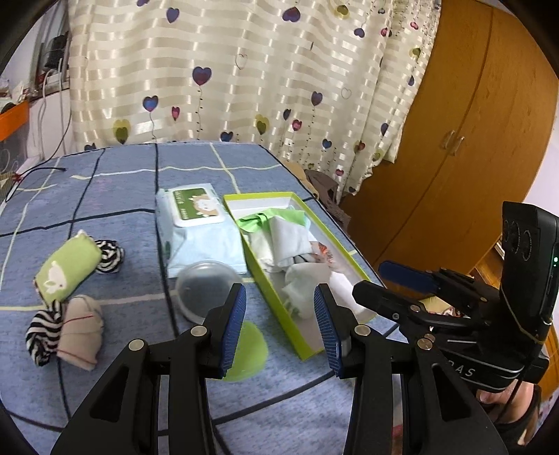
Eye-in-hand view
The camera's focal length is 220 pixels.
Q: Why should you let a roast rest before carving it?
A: Resting helps the meat keep more of its juices when it is cut.
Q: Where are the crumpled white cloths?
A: They are in the open green-edged box on the table.
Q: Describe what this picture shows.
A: A black gripper is held over a table with a plaid cloth and various household items, in a room with a heart-patterned curtain and a brown wooden cabinet.
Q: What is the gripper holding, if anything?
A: Nothing
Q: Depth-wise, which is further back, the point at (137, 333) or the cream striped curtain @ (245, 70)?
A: cream striped curtain @ (245, 70)
